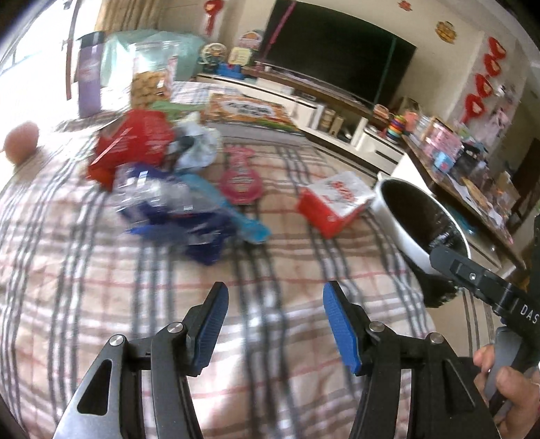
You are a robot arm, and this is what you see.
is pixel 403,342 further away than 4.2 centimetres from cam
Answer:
yes
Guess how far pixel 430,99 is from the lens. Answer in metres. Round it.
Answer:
1.27 metres
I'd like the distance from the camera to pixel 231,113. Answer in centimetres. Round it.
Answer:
33 centimetres
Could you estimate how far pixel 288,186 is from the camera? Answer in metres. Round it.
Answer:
0.24 metres
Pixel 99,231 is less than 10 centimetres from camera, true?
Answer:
no
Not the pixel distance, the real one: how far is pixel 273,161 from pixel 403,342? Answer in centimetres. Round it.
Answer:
25 centimetres
